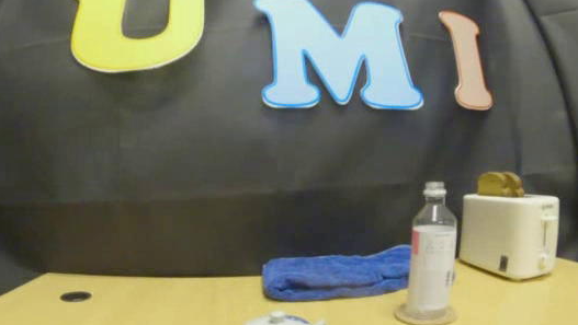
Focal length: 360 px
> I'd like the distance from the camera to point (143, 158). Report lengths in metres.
Roughly 0.671 m
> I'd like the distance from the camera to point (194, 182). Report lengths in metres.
Roughly 0.680 m
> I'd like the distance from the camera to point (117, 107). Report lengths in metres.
Roughly 0.674 m
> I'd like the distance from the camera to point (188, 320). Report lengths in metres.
Roughly 0.440 m
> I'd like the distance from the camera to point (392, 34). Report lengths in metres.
Roughly 0.761 m
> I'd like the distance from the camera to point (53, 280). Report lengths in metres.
Roughly 0.569 m
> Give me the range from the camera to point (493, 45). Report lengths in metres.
Roughly 0.794 m
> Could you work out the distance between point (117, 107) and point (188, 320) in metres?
Roughly 0.510 m
